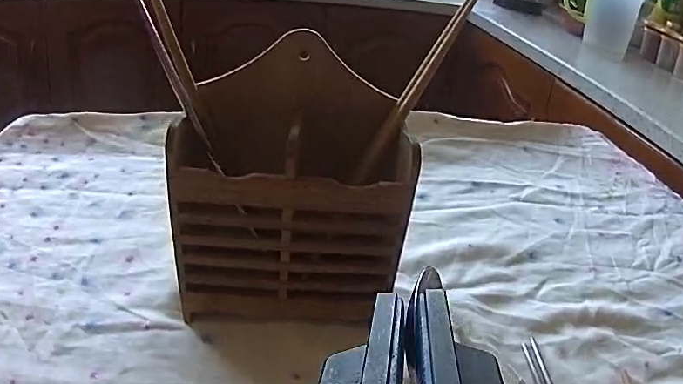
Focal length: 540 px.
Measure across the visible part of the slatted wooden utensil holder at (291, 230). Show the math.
Physical size ≈ 18.9 cm
Edge pixels: (292, 31), (292, 319)
Size in the image = 319 - 31 = 288 px
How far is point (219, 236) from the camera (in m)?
0.310
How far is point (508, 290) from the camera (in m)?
0.428
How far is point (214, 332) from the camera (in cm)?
33.1
